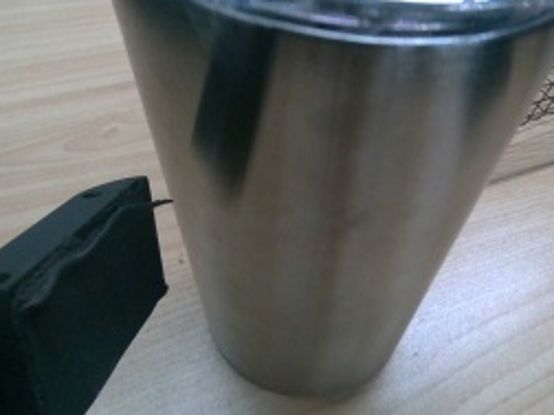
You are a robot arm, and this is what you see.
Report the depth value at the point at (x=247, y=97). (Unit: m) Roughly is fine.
about 0.07 m
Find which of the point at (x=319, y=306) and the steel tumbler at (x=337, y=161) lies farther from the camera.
the point at (x=319, y=306)
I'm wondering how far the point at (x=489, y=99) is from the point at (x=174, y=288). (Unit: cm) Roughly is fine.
about 17 cm
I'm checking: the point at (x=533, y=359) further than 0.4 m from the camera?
no
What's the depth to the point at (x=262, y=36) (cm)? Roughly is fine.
about 6 cm
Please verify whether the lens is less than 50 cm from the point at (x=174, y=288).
yes
